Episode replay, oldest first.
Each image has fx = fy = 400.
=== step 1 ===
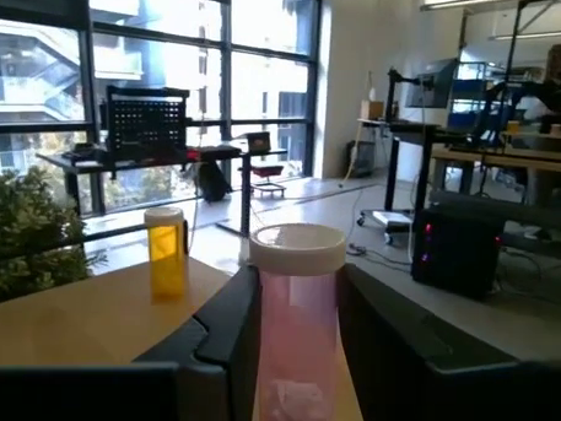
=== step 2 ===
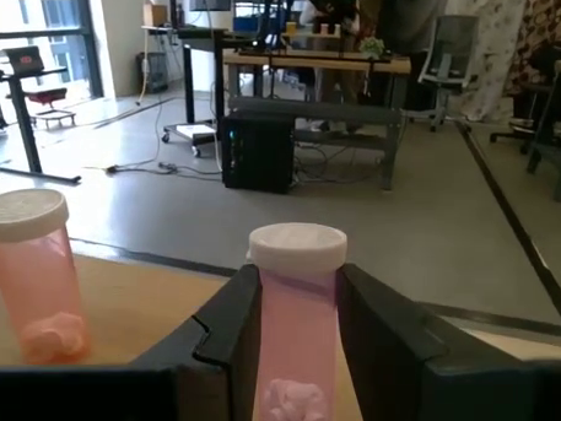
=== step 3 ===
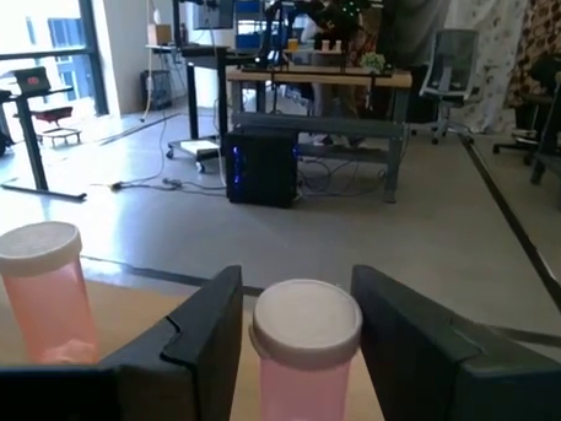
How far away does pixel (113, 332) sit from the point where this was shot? 17 cm
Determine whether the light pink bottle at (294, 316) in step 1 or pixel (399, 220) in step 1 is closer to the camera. The light pink bottle at (294, 316) in step 1
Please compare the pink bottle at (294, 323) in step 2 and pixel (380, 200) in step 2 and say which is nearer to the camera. The pink bottle at (294, 323) in step 2
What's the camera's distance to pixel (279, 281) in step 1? 10 cm
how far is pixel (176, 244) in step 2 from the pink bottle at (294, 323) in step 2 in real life 207 cm
